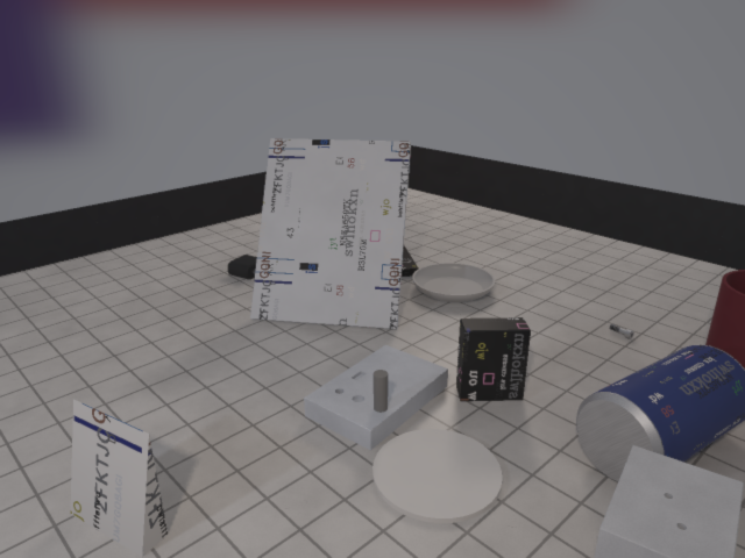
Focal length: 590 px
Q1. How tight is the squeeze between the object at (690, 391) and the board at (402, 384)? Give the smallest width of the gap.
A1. 11.8 cm

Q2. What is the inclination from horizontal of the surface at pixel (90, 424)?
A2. 75°

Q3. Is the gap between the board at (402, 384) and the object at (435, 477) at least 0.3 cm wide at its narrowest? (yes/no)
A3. yes

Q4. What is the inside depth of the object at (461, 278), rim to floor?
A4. 1.3 cm

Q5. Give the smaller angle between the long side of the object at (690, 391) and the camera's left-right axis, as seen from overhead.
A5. 34°

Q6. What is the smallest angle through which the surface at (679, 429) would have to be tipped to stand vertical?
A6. 31°

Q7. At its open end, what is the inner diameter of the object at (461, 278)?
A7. 9.2 cm

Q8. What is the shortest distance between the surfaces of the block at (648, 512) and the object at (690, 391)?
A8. 3.2 cm

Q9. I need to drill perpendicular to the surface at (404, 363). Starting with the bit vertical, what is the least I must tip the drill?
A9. 0°

